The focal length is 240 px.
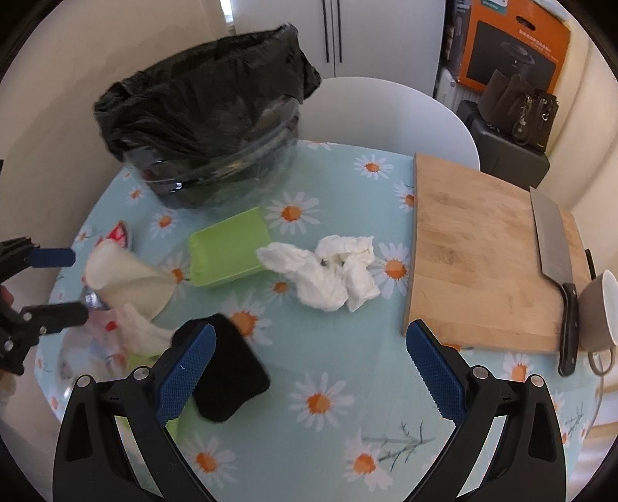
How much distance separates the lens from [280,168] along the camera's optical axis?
0.921ft

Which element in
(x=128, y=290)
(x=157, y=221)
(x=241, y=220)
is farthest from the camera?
(x=157, y=221)

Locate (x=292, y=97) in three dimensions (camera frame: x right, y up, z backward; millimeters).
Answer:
(-16, 160, -199)

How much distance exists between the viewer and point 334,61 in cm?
85.8

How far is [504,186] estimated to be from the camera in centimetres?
25.3

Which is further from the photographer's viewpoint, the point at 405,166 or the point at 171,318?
the point at 405,166

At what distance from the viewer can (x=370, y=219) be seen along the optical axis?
260 mm

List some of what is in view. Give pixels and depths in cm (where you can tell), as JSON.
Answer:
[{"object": "white chair", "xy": [386, 111], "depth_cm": 34.7}, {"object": "crumpled tissue", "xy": [329, 266], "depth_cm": 20.2}, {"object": "mug", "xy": [599, 305]}, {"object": "daisy-patterned table", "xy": [331, 424], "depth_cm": 16.6}, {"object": "black sponge-like block", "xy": [227, 370], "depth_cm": 15.4}, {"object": "cleaver", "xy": [552, 246]}]

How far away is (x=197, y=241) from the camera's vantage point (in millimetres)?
232

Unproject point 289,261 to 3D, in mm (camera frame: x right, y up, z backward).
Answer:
(-16, -4, -197)

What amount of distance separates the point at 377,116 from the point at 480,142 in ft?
1.629

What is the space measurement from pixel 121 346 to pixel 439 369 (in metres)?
0.253

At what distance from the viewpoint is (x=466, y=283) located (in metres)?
0.197

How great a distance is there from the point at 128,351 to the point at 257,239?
0.602 ft

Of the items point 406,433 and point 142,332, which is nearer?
point 406,433

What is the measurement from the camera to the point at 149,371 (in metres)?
0.064

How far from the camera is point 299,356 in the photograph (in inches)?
7.81

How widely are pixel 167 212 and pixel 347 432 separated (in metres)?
0.352
